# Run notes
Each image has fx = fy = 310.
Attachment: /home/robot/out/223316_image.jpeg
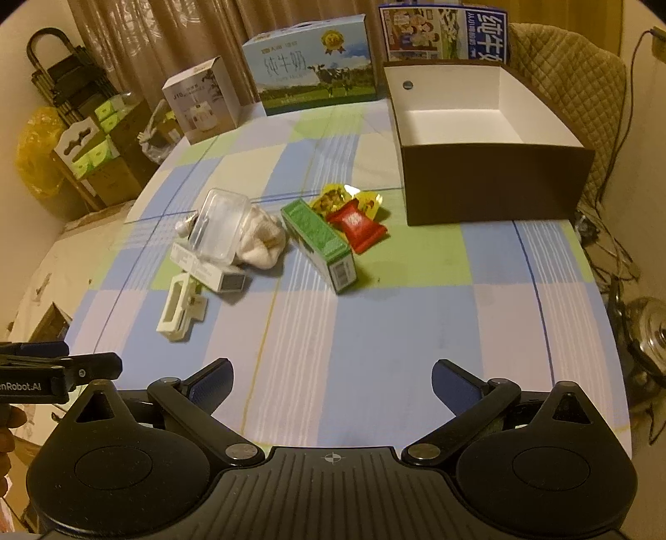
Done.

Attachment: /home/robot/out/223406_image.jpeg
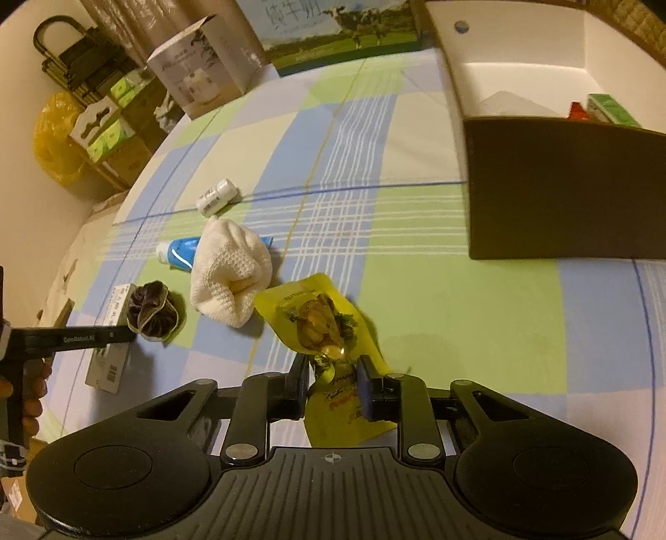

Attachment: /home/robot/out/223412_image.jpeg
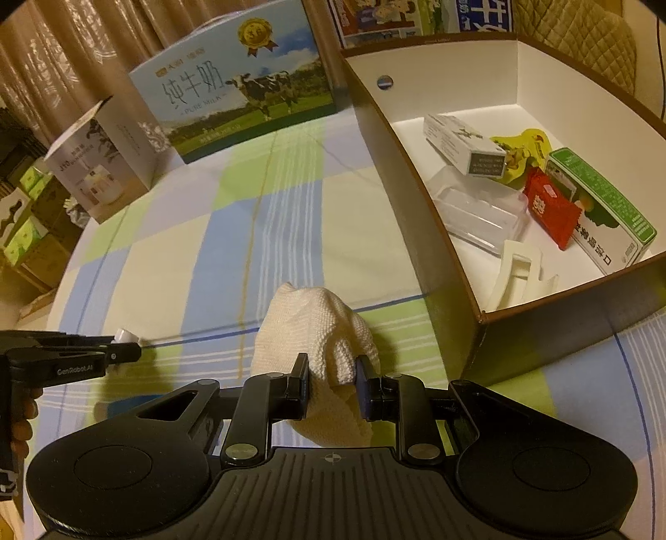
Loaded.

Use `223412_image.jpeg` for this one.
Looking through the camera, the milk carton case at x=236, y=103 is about 39.0 cm away.
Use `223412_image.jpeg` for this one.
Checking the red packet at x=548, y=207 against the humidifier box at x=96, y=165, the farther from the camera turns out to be the humidifier box.
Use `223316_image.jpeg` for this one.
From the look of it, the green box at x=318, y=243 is 31.6 cm from the camera.
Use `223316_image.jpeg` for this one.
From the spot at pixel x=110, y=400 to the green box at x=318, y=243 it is 26.7 cm.
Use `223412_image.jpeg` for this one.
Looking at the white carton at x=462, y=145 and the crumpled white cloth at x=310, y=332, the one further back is the white carton.
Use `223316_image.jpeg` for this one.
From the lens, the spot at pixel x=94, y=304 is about 43.2 cm away.
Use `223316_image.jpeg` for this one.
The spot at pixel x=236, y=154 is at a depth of 59.0 cm.
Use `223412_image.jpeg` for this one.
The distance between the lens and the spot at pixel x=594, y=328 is 12.8 cm.
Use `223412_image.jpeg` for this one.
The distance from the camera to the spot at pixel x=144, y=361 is 26.9 cm.
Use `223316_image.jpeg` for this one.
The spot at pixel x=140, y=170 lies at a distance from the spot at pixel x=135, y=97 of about 48.3 cm.
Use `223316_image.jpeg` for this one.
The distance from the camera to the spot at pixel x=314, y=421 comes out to 26.8 cm.
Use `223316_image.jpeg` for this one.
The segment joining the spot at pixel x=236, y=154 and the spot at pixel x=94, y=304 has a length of 41.0 cm.
